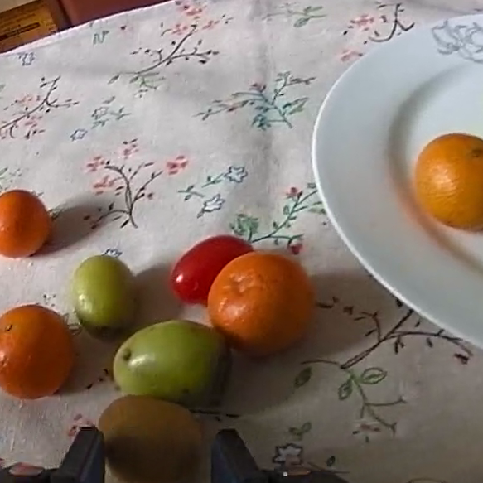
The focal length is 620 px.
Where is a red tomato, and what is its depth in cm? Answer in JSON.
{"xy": [208, 268], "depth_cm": 20.9}
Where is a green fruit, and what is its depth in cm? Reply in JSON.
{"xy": [172, 364], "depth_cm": 18.0}
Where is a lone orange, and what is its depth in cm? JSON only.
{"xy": [17, 223], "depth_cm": 25.3}
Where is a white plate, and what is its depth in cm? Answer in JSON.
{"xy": [369, 231], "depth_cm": 19.9}
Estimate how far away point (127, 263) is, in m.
0.24
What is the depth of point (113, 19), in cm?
36.6
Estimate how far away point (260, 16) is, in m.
0.32
